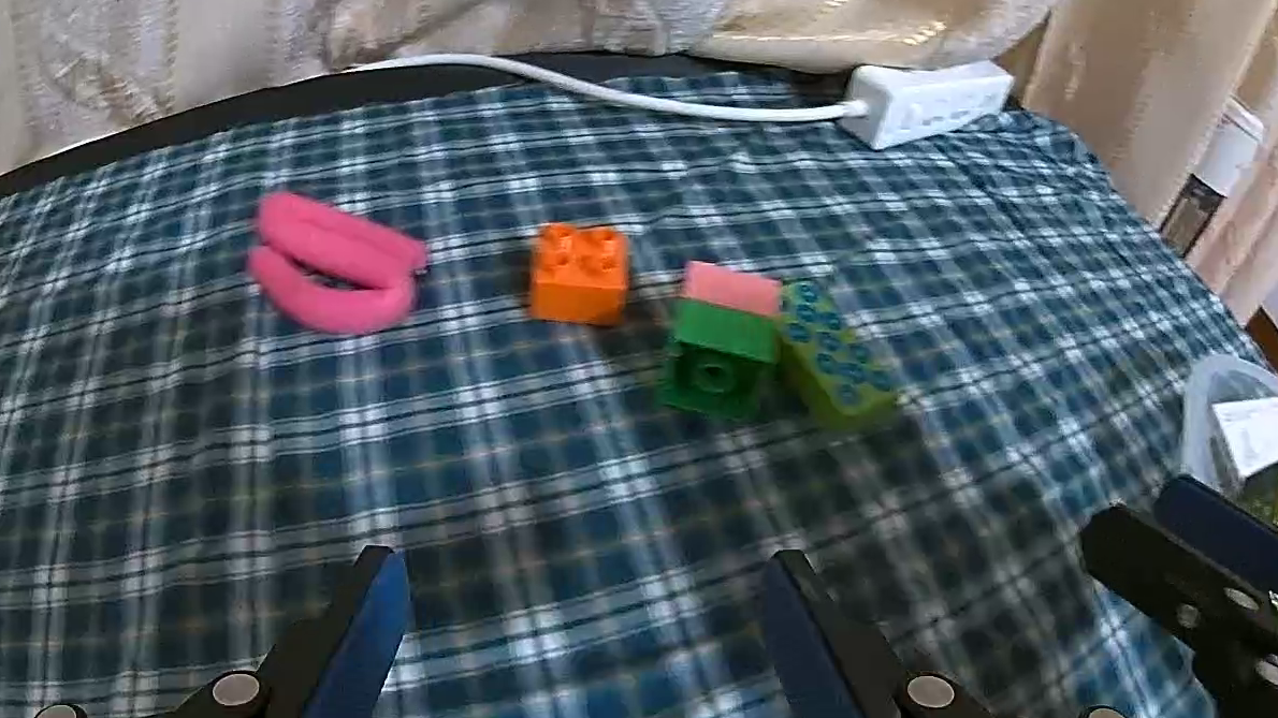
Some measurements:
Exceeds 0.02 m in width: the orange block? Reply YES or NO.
YES.
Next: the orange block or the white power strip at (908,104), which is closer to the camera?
orange block
